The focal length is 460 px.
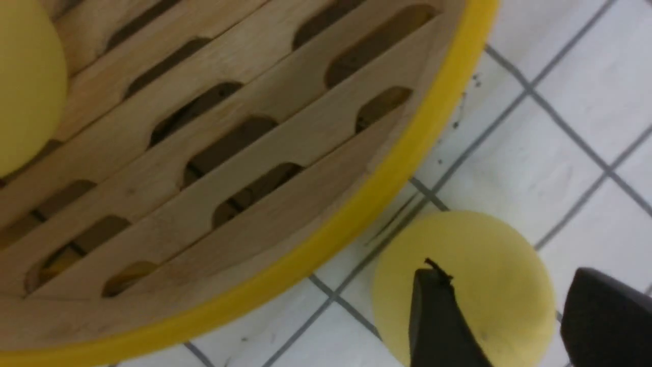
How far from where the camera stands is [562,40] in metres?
0.151

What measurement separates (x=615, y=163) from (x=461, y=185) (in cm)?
5.2

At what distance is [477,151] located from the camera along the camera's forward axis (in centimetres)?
15.5

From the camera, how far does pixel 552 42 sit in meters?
0.151

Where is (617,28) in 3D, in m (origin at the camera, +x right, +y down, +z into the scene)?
(0.095, -0.052, 0.151)

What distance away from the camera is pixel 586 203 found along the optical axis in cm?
15.7

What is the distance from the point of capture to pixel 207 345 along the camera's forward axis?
0.161 m

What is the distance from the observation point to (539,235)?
15.8cm

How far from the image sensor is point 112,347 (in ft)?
0.381

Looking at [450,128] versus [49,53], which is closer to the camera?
[49,53]

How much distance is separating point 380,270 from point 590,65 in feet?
0.316

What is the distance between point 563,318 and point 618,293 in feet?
0.054

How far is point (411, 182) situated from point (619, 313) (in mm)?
74

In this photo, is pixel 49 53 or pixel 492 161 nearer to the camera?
pixel 49 53

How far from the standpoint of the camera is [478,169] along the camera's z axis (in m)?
0.156

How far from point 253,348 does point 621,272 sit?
0.427ft

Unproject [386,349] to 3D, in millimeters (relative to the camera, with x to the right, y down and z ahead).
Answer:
(21, 56, 162)

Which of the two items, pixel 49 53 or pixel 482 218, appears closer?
pixel 49 53

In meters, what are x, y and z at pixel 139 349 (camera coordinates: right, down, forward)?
(-0.048, 0.041, 0.117)

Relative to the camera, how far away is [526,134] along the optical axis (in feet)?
0.507

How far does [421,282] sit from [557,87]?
0.090 m
